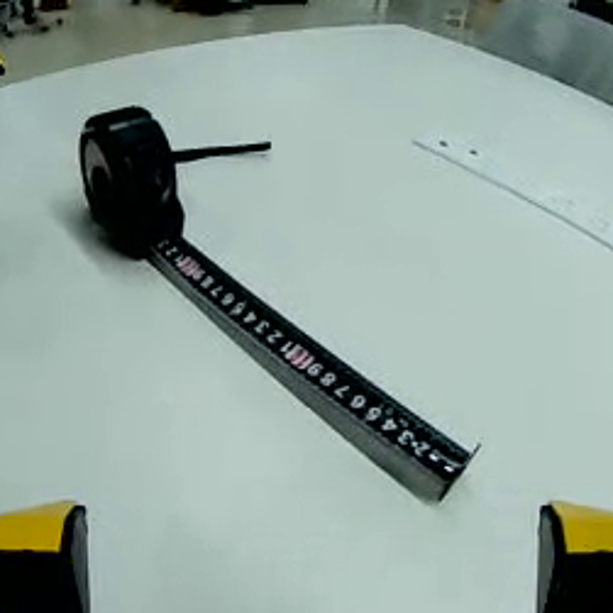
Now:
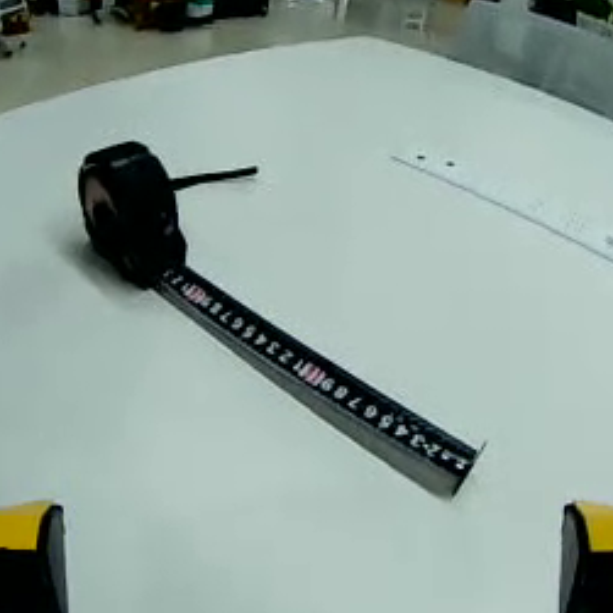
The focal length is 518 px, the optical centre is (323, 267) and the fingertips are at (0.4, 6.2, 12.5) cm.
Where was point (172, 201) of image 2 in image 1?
[170, 169]
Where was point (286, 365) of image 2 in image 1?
[274, 346]
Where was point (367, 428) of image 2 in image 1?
[353, 420]
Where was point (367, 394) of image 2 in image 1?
[356, 383]
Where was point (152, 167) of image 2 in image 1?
[152, 132]
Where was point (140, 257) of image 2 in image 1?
[134, 225]
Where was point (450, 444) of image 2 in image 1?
[441, 443]
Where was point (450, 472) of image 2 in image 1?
[438, 474]
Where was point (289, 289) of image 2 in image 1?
[288, 268]
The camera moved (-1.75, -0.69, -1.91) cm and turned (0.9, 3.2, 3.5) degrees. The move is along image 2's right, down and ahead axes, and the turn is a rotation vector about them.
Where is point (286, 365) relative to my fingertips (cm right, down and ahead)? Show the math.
In image 1: (274, 346)
Lens distortion: small
Corrected for the turn = (274, 346) rotated by (-0.9, -3.2, -3.5) degrees = (250, 359)
Parallax in x = 250 - 286 = -36 px
Pixels from centre = 250 - 323 = -73 px
Depth = (focal length × move right - pixels from centre × move ahead) / parallax = (518 × (-1.75) - (-73) × (-1.91)) / (-36) = (-906.5 - 139.43) / (-36) = -1045.93 / (-36) = 29.1 cm
Right of the camera = (x - centre x) × depth / focal length = (286 - 323) × 29.1 / 518 = -2.1 cm
Down from the camera = (y - centre y) × depth / focal length = (365 - 267) × 29.1 / 518 = 5.5 cm
Offset = (right, down, depth) - fingertips = (-2.1, 5.5, 29.1) - (0.4, 6.2, 12.5) = (-2.5, -0.7, 16.6) cm
Between the fingers? no
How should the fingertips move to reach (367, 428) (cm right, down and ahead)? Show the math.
In image 1: (353, 420)
Lens distortion: small
Corrected for the turn = (353, 420) rotated by (-0.9, -3.2, -3.5) degrees = (334, 427)
Parallax in x = 334 - 367 = -33 px
Pixels from centre = 334 - 323 = 11 px
Depth = (focal length × move right - pixels from centre × move ahead) / parallax = (518 × (-1.75) - 11 × (-1.91)) / (-33) = (-906.5 - (-21.01)) / (-33) = -885.49 / (-33) = 26.8 cm
Right of the camera ≈ 2.4 cm
Down from the camera ≈ 8.6 cm
Offset = (right, down, depth) - fingertips = (2.4, 8.6, 26.8) - (0.4, 6.2, 12.5) = (2.0, 2.4, 14.3) cm
Between the fingers? no
